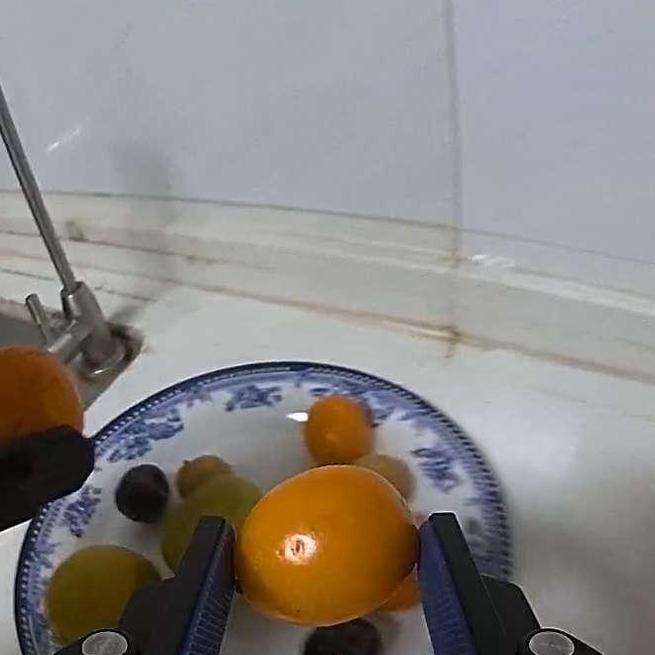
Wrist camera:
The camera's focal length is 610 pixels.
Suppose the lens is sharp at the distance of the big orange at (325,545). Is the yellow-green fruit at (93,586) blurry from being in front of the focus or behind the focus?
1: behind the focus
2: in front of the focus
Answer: 1
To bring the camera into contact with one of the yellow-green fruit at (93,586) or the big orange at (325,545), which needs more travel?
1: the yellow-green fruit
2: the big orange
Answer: 1
